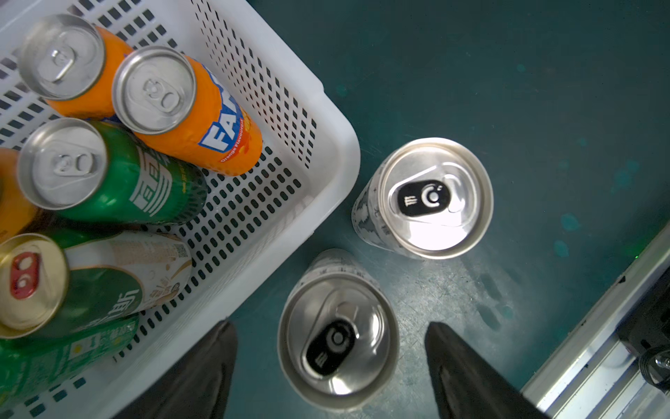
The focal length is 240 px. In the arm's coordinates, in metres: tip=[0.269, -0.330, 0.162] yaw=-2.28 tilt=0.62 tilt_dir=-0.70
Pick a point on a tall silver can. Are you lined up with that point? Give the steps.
Tall silver can: pixel (338, 339)
Going straight down, the gripper lands at: (331, 327)
Gap right in the picture ≈ 0.003 m
Gap up in the picture ≈ -0.005 m
Picture right, in the arm's axes = (cos(yaw), sin(yaw)) = (cos(-2.28), sin(-2.28)) = (-0.651, -0.759)
Picture up, in the arm's axes = (-sin(yaw), cos(yaw)) = (0.759, -0.651)
Move = gap right × picture right + gap up × picture up = 0.003 × (-0.651, -0.759) + (-0.005) × (0.759, -0.651) = (-0.006, 0.001) m
Target = tip + move = (0.269, -0.330) + (-0.006, 0.001) = (0.263, -0.329) m
Length of the move = √((-0.006)² + 0.001²) = 0.006 m
Lined up (within 0.02 m)? 0.006 < 0.02, so yes
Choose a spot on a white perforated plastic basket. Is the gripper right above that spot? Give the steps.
White perforated plastic basket: pixel (266, 208)
Going straight down, the gripper lands at: (331, 327)
Gap right in the picture ≈ -0.071 m
Gap up in the picture ≈ 0.067 m
Picture right, in the arm's axes = (cos(yaw), sin(yaw)) = (cos(-2.28), sin(-2.28)) = (-0.651, -0.759)
Picture up, in the arm's axes = (-sin(yaw), cos(yaw)) = (0.759, -0.651)
Move = gap right × picture right + gap up × picture up = -0.071 × (-0.651, -0.759) + 0.067 × (0.759, -0.651) = (0.097, 0.010) m
Target = tip + move = (0.269, -0.330) + (0.097, 0.010) = (0.366, -0.320) m
Length of the move = √(0.097² + 0.010²) = 0.098 m
Lined up (within 0.02 m)? 0.098 ≥ 0.02, so no
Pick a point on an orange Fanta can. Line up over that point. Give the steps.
Orange Fanta can: pixel (173, 102)
Going straight down, the gripper lands at: (331, 327)
Gap right in the picture ≈ -0.098 m
Gap up in the picture ≈ 0.115 m
Picture right, in the arm's axes = (cos(yaw), sin(yaw)) = (cos(-2.28), sin(-2.28)) = (-0.651, -0.759)
Picture up, in the arm's axes = (-sin(yaw), cos(yaw)) = (0.759, -0.651)
Move = gap right × picture right + gap up × picture up = -0.098 × (-0.651, -0.759) + 0.115 × (0.759, -0.651) = (0.151, 0.000) m
Target = tip + move = (0.269, -0.330) + (0.151, 0.000) = (0.420, -0.330) m
Length of the move = √(0.151² + 0.000²) = 0.151 m
Lined up before moving (within 0.02 m)? 0.151 ≥ 0.02, so no
